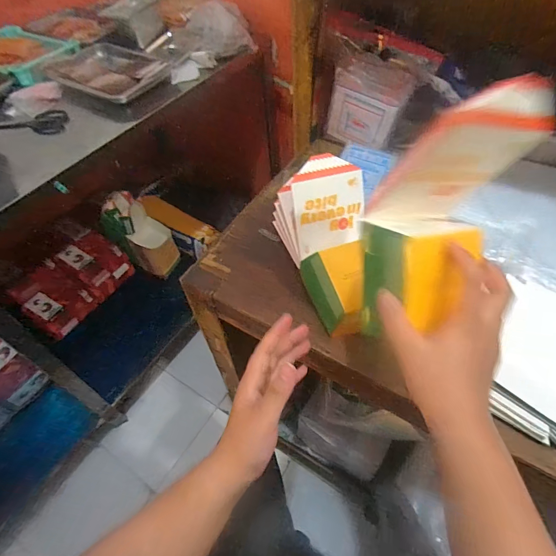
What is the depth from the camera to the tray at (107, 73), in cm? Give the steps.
Edge pixels: (44, 67), (170, 75)
True size across the view ≈ 31.2 cm
Size in the image = √((170 - 44)² + (75 - 67)²) = 126 px
Focal length ≈ 370 px
Depth = focal length × true size / size in the image = 370 × 31.2 / 126 = 91.6 cm
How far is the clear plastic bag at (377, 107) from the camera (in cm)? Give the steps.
Edge pixels: (376, 56), (342, 143)
True size across the view ≈ 17.1 cm
Size in the image = √((376 - 342)² + (143 - 56)²) = 93 px
Depth = focal length × true size / size in the image = 370 × 17.1 / 93 = 68.0 cm
